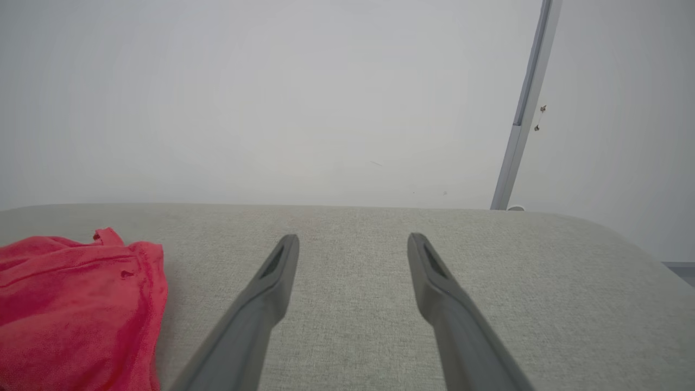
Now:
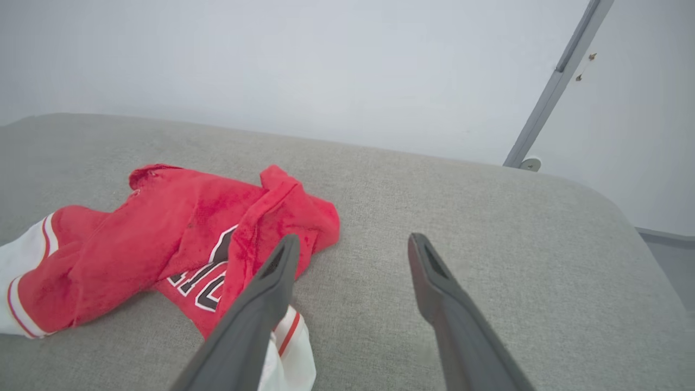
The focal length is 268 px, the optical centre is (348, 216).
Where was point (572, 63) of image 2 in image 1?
[527, 116]
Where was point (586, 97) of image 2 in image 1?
[548, 144]
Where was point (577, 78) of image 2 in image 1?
[535, 128]
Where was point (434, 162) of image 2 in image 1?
[422, 210]
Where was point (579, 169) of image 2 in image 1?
[563, 211]
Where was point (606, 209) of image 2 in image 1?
[607, 234]
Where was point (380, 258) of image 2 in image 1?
[383, 306]
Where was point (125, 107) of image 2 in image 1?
[108, 198]
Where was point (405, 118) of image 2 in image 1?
[386, 180]
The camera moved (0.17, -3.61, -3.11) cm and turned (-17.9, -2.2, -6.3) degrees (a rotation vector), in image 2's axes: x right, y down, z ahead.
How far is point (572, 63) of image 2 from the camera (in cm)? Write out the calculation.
In image 1: (527, 116)
Lens distortion: too large to triangulate
Depth by eye ≈ 48.0 cm
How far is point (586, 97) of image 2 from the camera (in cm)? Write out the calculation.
In image 1: (548, 144)
Lens distortion: too large to triangulate
Depth by eye ≈ 51.8 cm
